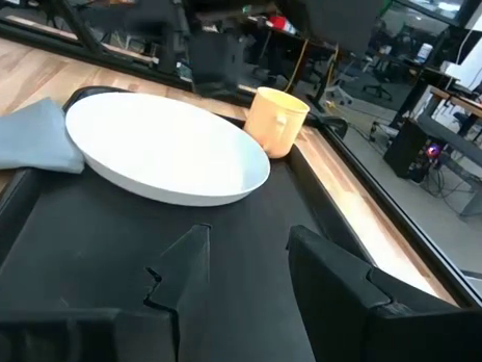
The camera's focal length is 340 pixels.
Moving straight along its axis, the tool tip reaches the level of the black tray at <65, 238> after 5.9 inches.
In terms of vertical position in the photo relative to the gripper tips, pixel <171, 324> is further down.
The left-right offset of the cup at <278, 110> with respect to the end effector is 2.7 inches right.
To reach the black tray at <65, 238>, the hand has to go left.
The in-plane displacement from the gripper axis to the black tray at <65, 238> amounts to 5.6 inches left and 3.2 inches down.
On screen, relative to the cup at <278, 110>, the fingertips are lower.
